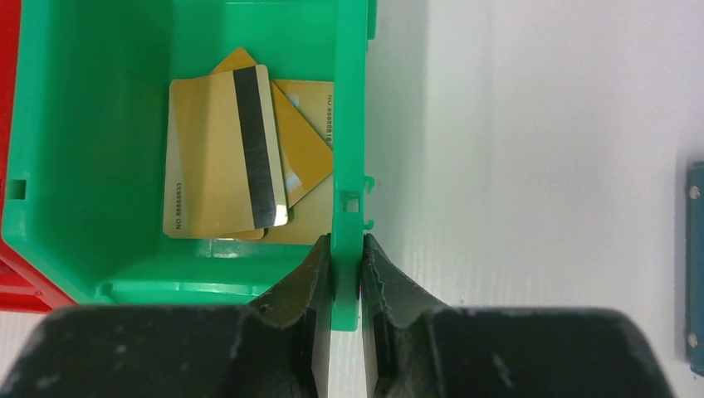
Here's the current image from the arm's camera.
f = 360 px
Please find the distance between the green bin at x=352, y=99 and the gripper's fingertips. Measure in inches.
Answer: About 2.3 in from the green bin at x=352, y=99.
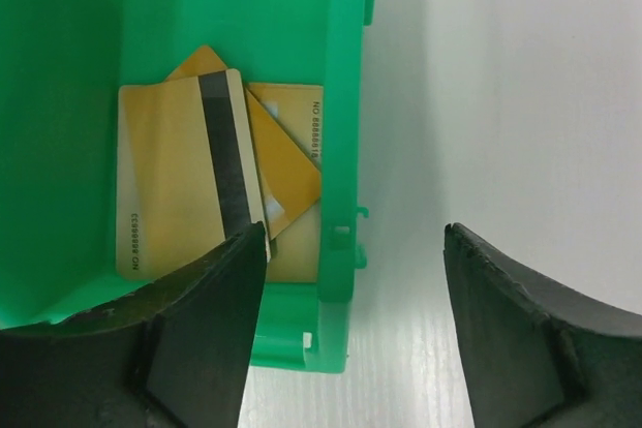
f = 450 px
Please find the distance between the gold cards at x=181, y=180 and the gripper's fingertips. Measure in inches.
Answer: About 3.7 in from the gold cards at x=181, y=180.
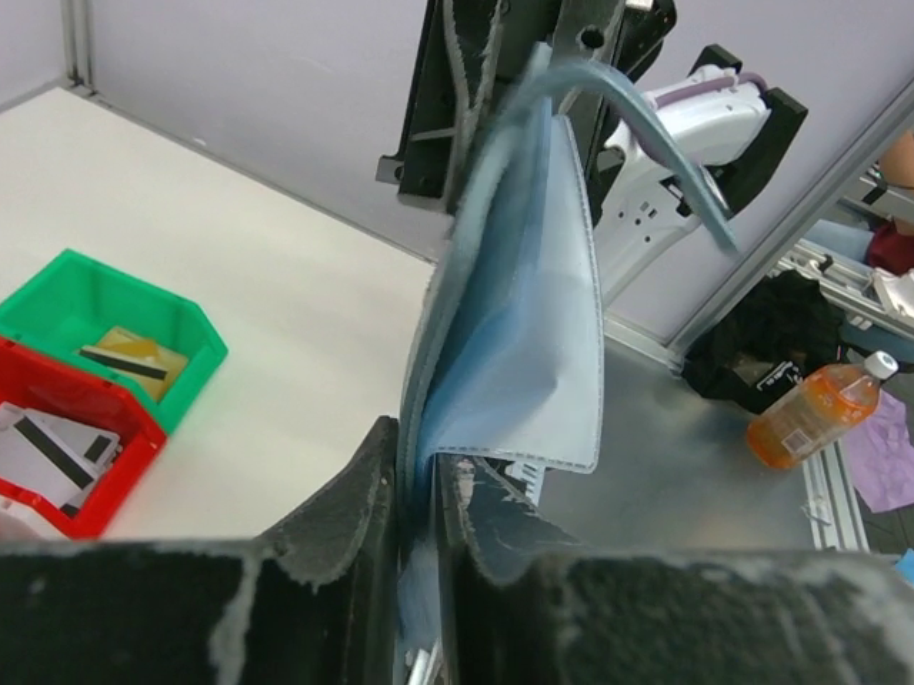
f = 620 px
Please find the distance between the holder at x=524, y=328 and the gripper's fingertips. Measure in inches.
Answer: About 1.6 in from the holder at x=524, y=328.
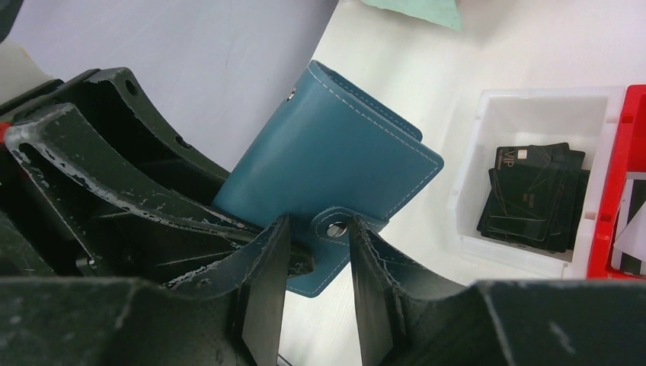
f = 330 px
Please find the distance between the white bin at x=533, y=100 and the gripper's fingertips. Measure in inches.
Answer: About 12.0 in from the white bin at x=533, y=100.
